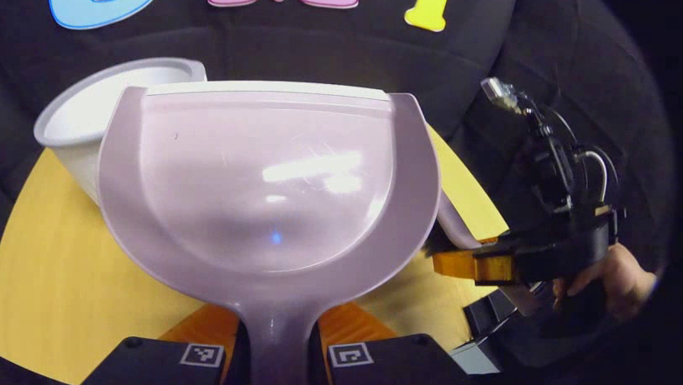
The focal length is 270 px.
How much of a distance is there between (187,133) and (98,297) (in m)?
0.327

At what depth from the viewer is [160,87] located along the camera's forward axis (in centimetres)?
12.5

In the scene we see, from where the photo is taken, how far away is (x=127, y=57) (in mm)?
345

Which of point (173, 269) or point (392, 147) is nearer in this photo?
point (173, 269)

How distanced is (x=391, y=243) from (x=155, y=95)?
0.170 meters

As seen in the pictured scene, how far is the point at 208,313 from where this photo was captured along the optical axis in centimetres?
9.5

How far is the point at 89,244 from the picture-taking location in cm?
27.0

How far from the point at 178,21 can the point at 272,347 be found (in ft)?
1.932

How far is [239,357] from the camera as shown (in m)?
0.074

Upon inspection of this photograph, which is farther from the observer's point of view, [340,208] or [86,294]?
[86,294]

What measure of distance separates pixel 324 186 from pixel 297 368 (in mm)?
111

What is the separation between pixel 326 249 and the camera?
149 millimetres

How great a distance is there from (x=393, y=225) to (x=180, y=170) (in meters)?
0.127

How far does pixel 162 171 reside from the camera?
0.128m

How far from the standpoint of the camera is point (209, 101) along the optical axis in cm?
13.7

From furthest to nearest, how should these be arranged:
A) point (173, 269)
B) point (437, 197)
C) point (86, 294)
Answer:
point (86, 294)
point (437, 197)
point (173, 269)

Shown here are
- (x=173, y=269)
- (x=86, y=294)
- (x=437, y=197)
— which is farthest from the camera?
(x=86, y=294)

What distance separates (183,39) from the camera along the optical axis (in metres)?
0.389

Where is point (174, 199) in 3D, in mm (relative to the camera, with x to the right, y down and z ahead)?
(-92, 5, 128)

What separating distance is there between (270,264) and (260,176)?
0.185 ft

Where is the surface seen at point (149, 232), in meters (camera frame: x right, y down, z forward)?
(-0.095, 0.024, 0.109)

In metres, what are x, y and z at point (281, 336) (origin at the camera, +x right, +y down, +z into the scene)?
(-0.021, 0.068, 0.095)
